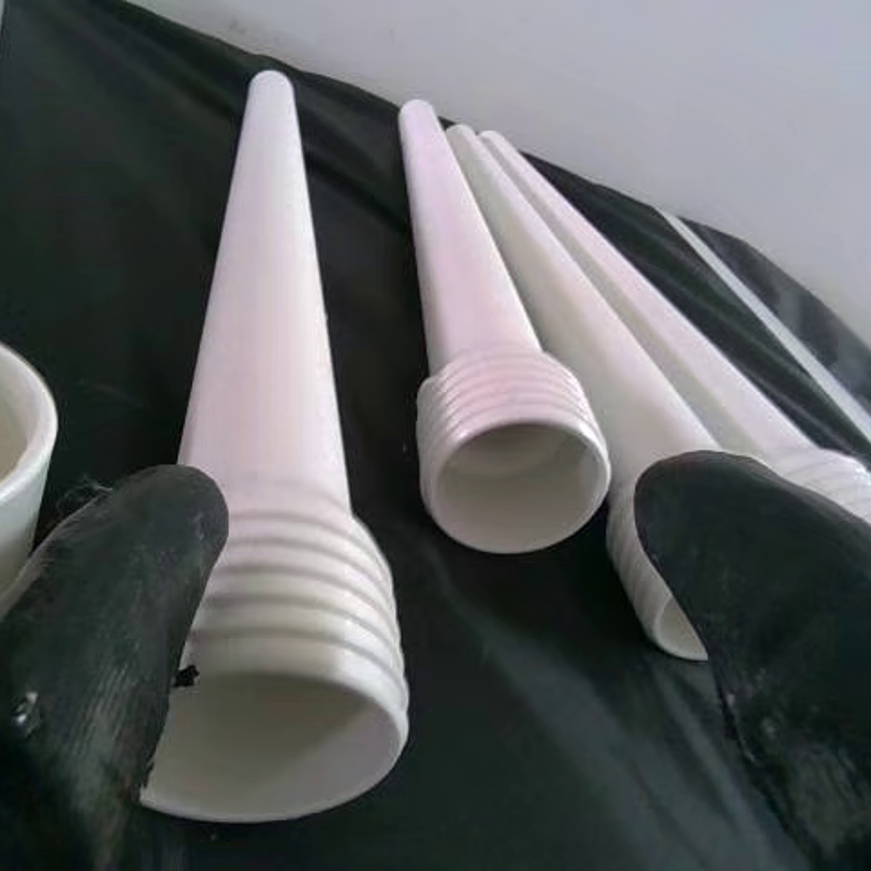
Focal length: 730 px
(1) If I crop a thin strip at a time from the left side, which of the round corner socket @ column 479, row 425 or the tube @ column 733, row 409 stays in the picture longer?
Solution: the tube
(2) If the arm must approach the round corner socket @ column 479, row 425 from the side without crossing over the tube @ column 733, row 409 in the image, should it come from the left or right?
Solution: left
